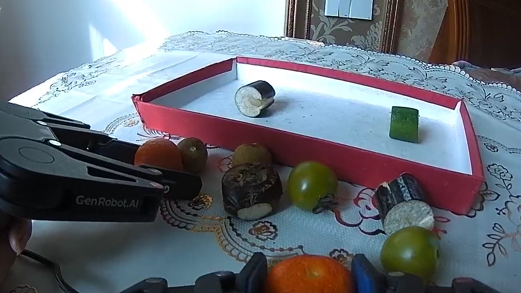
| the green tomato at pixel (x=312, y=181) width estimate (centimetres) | 3 |
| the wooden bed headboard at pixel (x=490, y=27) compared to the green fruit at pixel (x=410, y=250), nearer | green fruit |
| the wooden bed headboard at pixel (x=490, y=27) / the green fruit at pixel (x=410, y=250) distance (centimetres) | 137 |
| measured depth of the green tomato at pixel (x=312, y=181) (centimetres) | 20 |
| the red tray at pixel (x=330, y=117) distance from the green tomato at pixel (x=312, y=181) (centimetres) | 15 |
